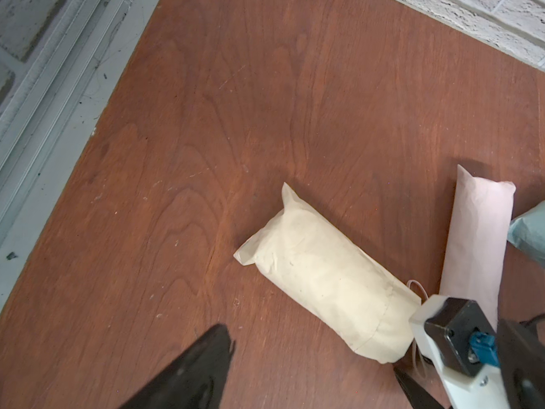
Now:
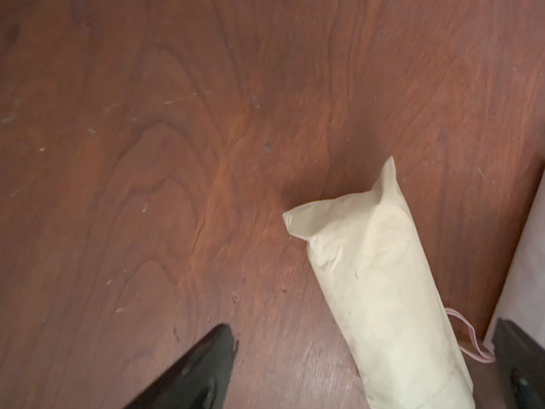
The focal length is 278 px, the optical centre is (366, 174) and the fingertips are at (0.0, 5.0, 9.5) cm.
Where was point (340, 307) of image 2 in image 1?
[294, 290]
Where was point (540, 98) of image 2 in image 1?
[443, 141]
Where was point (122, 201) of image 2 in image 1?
[162, 240]
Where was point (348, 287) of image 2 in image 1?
[290, 274]
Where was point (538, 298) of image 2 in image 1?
[461, 278]
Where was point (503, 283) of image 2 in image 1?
[441, 276]
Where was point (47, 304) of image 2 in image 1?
[112, 314]
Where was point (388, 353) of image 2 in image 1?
[337, 303]
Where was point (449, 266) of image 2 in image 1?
[397, 267]
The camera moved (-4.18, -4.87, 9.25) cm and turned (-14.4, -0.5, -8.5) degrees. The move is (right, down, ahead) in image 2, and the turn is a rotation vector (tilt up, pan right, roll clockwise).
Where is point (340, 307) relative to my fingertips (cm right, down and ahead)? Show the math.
In image 1: (294, 290)
Lens distortion: small
Corrected for the turn = (294, 290) rotated by (14.4, 0.5, 8.5) degrees = (291, 204)
Parallax in y = 204 - 307 = -103 px
Pixels from centre = 204 - 174 = 30 px
Depth = (focal length × move down - pixels from centre × move ahead) / parallax = (278 × (-4.87) - 30 × 9.25) / (-103) = (-1353.86 - 277.5) / (-103) = -1631.36 / (-103) = 15.8 cm
Right of the camera ≈ -1.5 cm
Down from the camera ≈ 7.1 cm
From the fingertips = (right, down, depth) - fingertips = (-1.5, 7.1, 15.8) - (0.0, 5.0, 9.5) = (-1.5, 2.1, 6.3) cm
Between the fingers? no
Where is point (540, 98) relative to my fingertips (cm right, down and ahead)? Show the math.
In image 1: (443, 141)
Lens distortion: small
Corrected for the turn = (443, 141) rotated by (14.4, 0.5, 8.5) degrees = (460, 80)
Parallax in x = 460 - 540 = -80 px
Pixels from centre = 460 - 366 = 94 px
Depth = (focal length × move right - pixels from centre × move ahead) / parallax = (278 × (-4.18) - 94 × 9.25) / (-80) = (-1162.04 - 869.5) / (-80) = -2031.54 / (-80) = 25.4 cm
Right of the camera ≈ 16.0 cm
Down from the camera ≈ -6.5 cm
From the fingertips = (right, down, depth) - fingertips = (16.0, -6.5, 25.4) - (0.0, 5.0, 9.5) = (16.0, -11.5, 15.9) cm
Between the fingers? no
